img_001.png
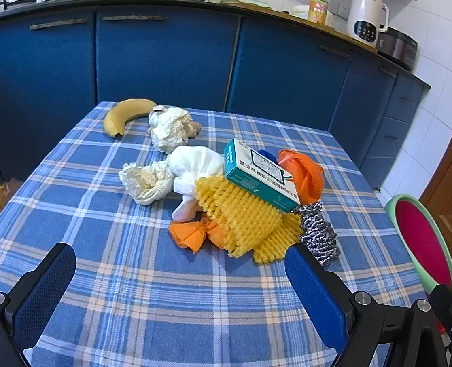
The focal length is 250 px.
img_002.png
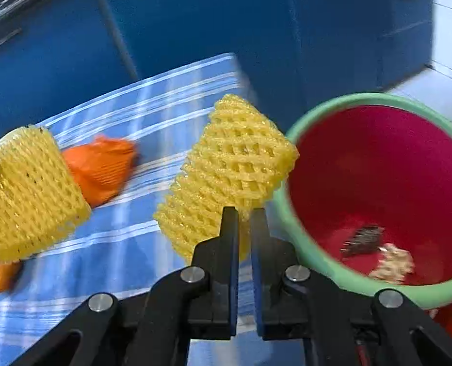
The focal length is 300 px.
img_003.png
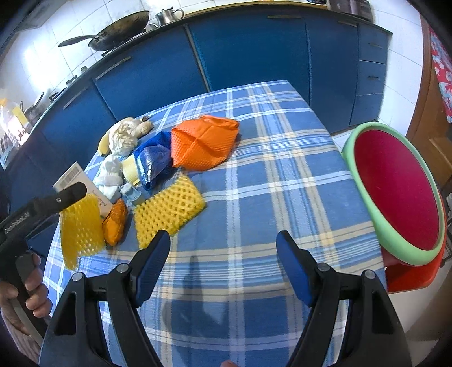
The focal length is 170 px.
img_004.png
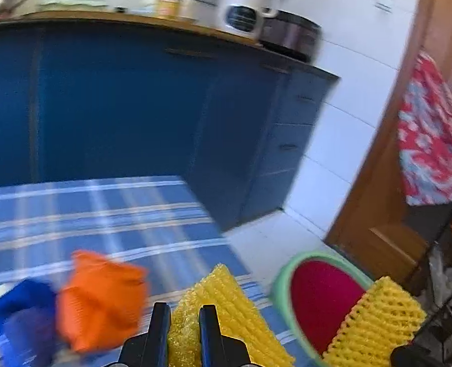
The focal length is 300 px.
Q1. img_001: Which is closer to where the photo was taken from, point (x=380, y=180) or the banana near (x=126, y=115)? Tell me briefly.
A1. The closer one is the banana near (x=126, y=115).

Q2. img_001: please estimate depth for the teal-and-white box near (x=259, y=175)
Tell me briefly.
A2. Approximately 0.242 m.

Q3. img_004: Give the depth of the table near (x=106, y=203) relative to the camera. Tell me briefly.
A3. I'd say 0.393 m.

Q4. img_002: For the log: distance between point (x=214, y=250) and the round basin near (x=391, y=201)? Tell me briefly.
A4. They're about 0.388 m apart.

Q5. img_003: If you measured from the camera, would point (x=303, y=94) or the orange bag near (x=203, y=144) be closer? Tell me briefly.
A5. That's the orange bag near (x=203, y=144).

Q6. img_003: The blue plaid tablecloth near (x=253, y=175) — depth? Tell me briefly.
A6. Maybe 0.199 m.

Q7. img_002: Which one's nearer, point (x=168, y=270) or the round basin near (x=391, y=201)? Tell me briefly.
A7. Point (x=168, y=270), I think.

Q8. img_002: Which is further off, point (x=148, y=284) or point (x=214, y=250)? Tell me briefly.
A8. point (x=148, y=284)

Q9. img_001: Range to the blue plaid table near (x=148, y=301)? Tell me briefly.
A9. The camera is 0.189 m from the blue plaid table near (x=148, y=301).

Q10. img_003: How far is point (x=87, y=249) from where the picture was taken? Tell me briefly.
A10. Depth: 0.135 m.

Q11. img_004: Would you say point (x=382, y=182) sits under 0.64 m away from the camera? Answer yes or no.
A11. No.

